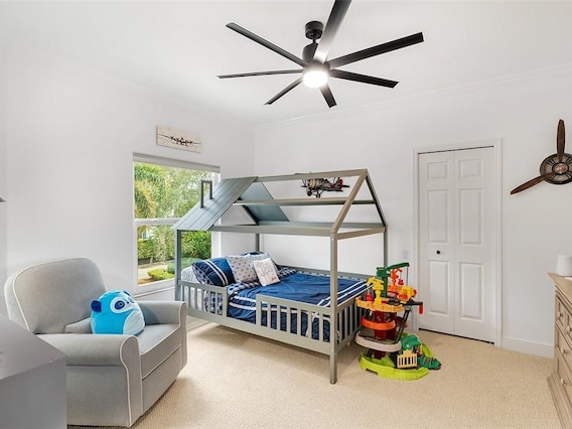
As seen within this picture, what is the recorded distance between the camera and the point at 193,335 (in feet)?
11.3

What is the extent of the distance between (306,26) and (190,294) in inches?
110

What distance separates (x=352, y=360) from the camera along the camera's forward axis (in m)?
2.84

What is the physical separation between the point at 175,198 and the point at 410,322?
3.11 metres

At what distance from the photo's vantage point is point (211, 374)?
2626 millimetres

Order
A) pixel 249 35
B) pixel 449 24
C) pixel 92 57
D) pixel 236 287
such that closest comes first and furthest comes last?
pixel 249 35, pixel 449 24, pixel 92 57, pixel 236 287

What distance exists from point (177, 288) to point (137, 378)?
1537 millimetres

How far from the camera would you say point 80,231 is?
9.22ft

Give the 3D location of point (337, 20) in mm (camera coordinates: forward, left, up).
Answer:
(1508, -256, 951)

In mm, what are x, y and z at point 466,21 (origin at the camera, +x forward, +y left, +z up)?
(2045, -1225, 1305)

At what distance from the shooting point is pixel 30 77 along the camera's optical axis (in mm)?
2519

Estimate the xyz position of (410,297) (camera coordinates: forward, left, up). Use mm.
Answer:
(2698, -1105, -737)

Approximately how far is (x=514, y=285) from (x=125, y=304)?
346 centimetres

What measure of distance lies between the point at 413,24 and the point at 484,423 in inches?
105

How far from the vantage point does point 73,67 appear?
108 inches

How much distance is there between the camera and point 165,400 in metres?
2.26

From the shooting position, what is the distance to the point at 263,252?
456 centimetres

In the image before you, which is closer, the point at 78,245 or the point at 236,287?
the point at 78,245

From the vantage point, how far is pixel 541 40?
2279 mm

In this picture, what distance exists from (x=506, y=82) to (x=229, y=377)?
3.71 m

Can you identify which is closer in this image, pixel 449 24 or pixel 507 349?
pixel 449 24

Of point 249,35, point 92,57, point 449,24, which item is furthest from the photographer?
point 92,57

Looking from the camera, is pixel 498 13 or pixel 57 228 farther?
pixel 57 228
